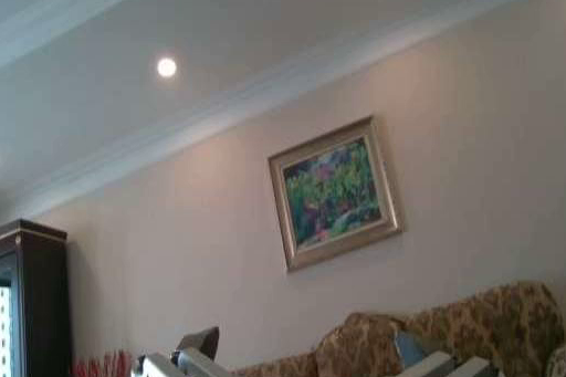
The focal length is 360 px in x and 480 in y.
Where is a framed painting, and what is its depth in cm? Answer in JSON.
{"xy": [334, 191], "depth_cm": 254.1}
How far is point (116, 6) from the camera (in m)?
1.979
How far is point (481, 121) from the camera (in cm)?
237.0
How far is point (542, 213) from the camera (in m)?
2.196
